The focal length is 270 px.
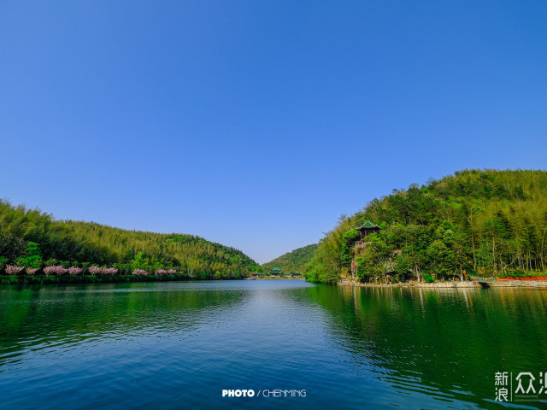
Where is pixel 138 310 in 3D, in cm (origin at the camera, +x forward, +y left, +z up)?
(2231, 1138, -892)

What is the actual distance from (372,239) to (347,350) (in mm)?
45361

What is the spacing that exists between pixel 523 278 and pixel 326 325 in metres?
42.3

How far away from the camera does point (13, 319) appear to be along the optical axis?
16.6 metres

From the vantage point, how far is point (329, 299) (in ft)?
107

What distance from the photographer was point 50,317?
17644 millimetres

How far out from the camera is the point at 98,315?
1921cm

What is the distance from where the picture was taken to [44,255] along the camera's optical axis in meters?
55.3

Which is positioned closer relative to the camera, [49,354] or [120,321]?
[49,354]

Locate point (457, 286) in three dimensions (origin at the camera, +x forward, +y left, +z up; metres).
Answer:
(42.93, -28.32, -12.63)

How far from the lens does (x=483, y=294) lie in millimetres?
32403

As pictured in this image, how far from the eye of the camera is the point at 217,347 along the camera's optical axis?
12.0 meters

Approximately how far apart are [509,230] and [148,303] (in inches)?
2271

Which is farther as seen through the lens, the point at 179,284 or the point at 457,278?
the point at 179,284

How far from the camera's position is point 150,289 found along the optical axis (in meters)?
49.8

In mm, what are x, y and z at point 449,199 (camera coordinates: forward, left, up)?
(71698, -45362, 1366)

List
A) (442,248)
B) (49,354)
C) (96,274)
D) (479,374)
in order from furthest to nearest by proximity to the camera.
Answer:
(96,274), (442,248), (49,354), (479,374)

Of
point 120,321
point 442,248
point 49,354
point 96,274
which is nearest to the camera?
point 49,354

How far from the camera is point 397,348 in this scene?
1161cm

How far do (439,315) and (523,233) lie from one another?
4042 centimetres

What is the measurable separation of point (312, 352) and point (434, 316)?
1179 cm

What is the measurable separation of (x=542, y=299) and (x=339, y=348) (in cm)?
2550

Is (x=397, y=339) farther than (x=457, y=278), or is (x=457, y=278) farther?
(x=457, y=278)
